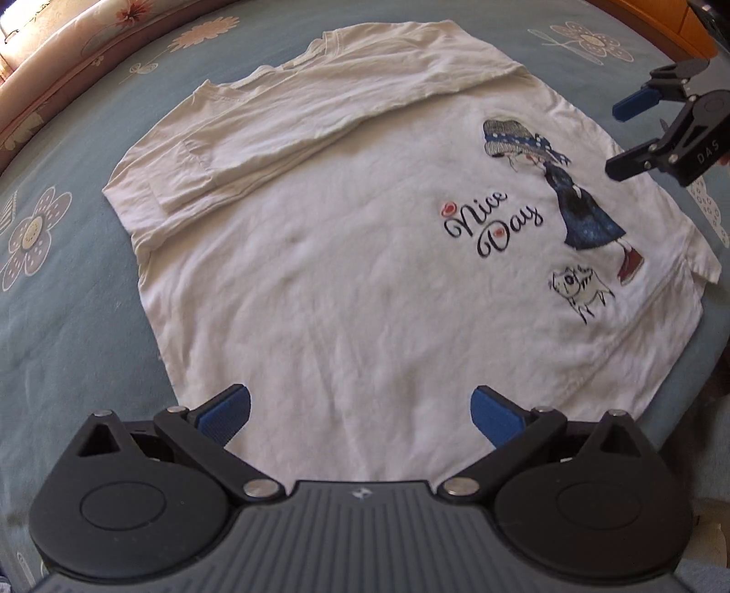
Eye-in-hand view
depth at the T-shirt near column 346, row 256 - 0.232 m
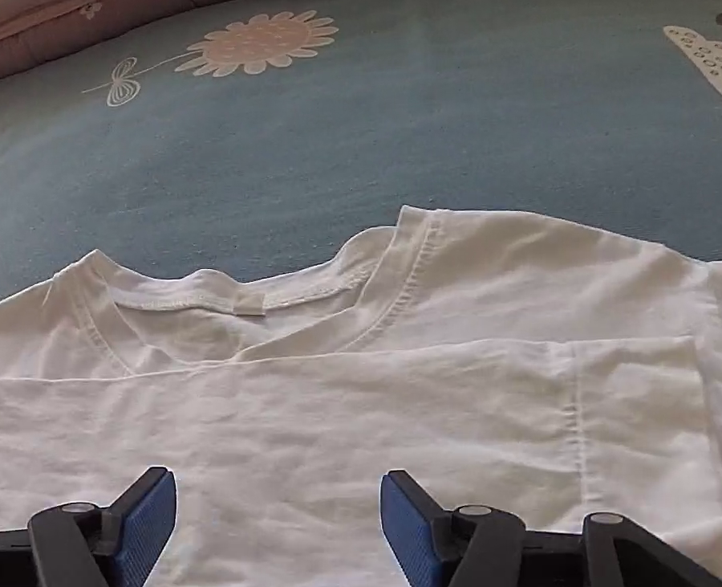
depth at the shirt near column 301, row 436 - 0.223 m
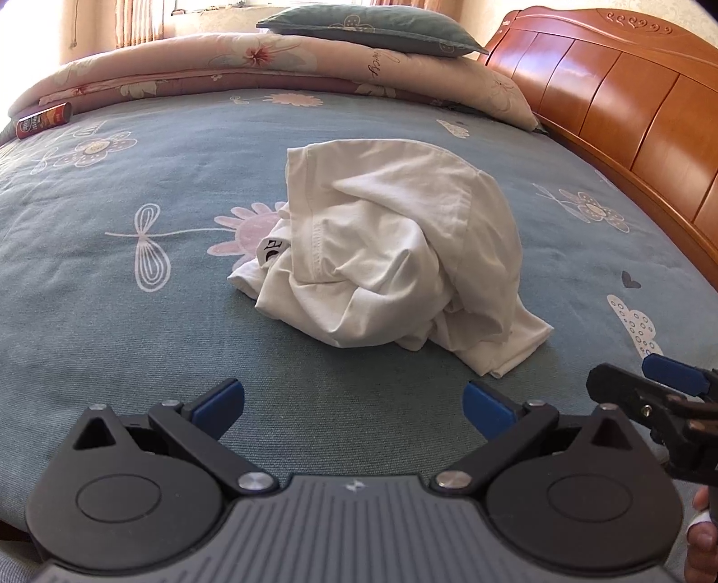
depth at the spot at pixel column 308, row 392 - 0.189 m
